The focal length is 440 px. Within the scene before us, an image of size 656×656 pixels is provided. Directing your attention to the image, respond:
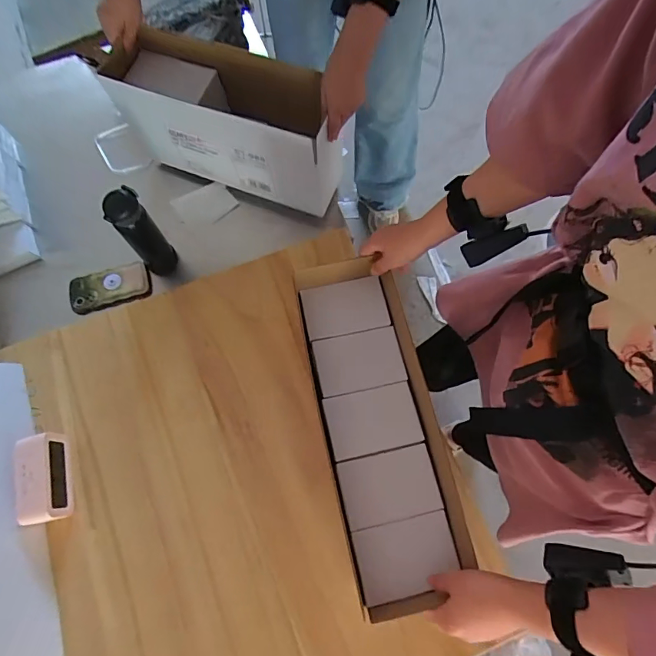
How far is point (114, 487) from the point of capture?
77.6 cm

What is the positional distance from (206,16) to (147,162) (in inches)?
13.97

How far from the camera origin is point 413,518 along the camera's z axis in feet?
1.887

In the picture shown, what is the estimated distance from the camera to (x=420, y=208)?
1750mm

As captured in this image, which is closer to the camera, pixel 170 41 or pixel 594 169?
pixel 594 169

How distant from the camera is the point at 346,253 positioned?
90.9 cm

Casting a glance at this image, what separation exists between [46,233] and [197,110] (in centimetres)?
60.6

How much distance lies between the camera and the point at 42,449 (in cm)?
73.5

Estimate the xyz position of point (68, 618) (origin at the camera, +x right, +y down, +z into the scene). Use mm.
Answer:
(-416, 466, 705)

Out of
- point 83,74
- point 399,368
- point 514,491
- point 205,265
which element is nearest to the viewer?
point 514,491

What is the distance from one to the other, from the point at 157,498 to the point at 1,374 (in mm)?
363

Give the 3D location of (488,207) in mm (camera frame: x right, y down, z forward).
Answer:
(170, -128, 465)

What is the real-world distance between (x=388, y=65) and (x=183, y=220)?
64.8 cm

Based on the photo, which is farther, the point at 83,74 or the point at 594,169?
the point at 83,74

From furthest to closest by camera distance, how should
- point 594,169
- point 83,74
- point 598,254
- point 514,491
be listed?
point 83,74 > point 514,491 > point 598,254 > point 594,169

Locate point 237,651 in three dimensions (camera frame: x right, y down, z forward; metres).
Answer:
(-0.143, 0.511, 0.694)

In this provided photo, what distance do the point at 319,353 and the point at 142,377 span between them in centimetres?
37.7

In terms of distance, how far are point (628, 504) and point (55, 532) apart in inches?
33.22

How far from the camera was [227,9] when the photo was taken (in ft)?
3.426

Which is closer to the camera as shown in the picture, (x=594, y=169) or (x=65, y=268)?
(x=594, y=169)

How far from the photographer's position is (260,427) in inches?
32.00

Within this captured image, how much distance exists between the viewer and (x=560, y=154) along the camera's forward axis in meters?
0.363

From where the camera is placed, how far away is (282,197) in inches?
38.37
